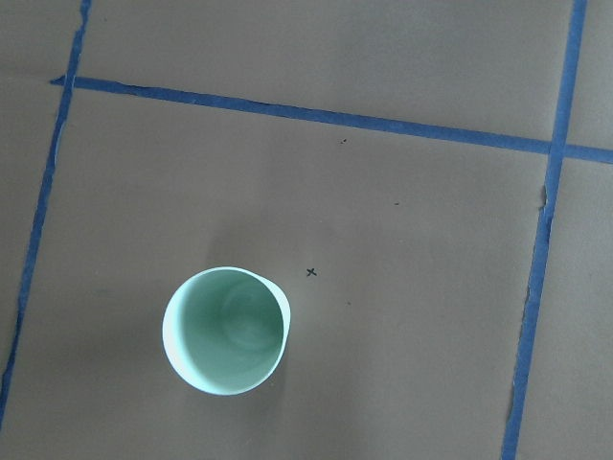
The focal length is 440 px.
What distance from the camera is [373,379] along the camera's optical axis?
33.5cm

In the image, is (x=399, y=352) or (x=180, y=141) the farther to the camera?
(x=180, y=141)

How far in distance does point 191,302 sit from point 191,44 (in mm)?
216

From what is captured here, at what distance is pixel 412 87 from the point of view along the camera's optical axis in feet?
1.133

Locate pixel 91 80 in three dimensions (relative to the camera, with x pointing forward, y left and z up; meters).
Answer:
(0.377, 0.184, 0.126)

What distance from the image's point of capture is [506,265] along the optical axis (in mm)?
329

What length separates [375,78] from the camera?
0.349 metres

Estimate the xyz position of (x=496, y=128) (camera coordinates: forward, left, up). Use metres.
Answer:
(0.336, -0.143, 0.076)

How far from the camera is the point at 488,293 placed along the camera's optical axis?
0.329 meters

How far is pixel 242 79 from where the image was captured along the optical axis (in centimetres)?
36.1

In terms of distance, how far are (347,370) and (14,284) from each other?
28.6 cm

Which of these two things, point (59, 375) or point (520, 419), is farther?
point (59, 375)

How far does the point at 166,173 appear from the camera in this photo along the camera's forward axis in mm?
364

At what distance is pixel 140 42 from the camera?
1.227 feet

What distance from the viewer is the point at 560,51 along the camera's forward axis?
33.4cm

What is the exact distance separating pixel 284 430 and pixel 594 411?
226mm

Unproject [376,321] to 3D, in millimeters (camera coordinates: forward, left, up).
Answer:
(337, -53, -71)

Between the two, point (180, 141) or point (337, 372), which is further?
point (180, 141)

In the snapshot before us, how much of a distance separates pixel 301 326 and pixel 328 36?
0.231m

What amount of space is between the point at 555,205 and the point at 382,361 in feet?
0.568

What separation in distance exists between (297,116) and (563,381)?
11.06 inches
